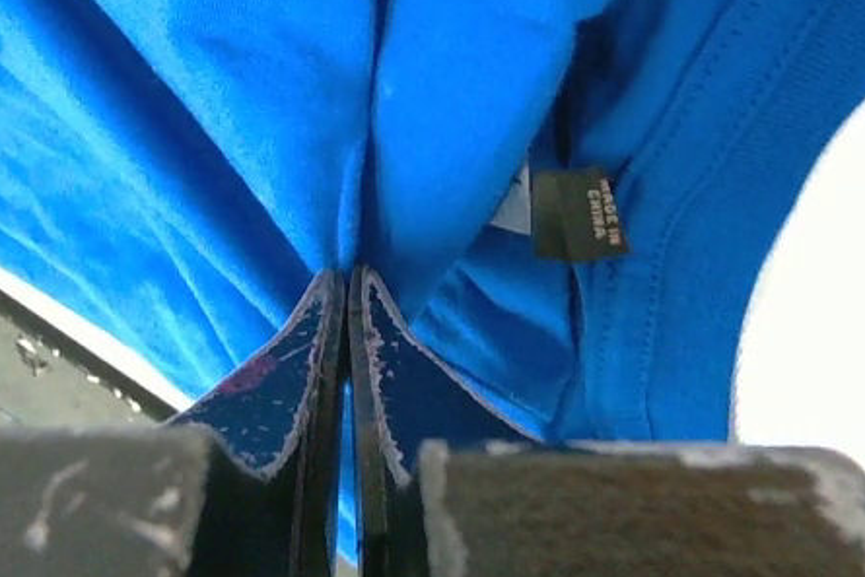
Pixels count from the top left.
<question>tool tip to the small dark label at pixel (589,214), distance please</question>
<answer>Distance is 0.050 metres.</answer>
